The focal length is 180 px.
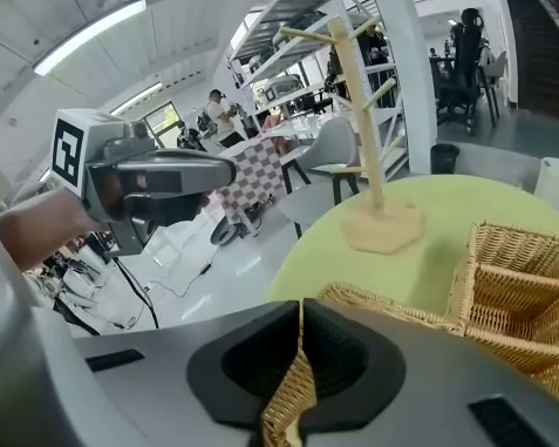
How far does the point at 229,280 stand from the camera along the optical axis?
1.509 metres

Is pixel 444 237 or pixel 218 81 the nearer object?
pixel 444 237

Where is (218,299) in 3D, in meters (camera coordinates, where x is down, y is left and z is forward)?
(0.628, 0.509, 1.404)

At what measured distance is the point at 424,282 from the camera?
204 millimetres

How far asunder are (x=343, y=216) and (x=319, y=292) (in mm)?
182

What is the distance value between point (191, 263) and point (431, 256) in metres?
2.173

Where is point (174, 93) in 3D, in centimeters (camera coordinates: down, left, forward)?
(-348.9, 303.0, 387.4)

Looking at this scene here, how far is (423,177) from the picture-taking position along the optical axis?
0.349 meters

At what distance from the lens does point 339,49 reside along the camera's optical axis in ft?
0.510

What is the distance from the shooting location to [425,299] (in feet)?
0.614

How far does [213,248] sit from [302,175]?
1.359 meters

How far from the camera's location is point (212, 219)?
2.550m

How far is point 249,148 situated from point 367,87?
102.9cm

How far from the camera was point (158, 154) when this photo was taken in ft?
0.586

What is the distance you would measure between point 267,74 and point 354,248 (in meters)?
2.581

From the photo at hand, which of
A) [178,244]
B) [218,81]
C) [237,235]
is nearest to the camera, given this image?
[237,235]

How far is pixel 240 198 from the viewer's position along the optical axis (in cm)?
154.3

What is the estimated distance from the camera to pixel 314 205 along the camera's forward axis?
3.119 ft

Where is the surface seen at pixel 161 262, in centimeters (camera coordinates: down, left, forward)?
(55.7, 167.6, 230.6)

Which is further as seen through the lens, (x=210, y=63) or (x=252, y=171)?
(x=210, y=63)

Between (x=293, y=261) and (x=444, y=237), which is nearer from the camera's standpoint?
(x=444, y=237)

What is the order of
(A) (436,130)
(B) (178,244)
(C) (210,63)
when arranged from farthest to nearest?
(C) (210,63), (B) (178,244), (A) (436,130)

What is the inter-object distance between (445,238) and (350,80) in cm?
29.5
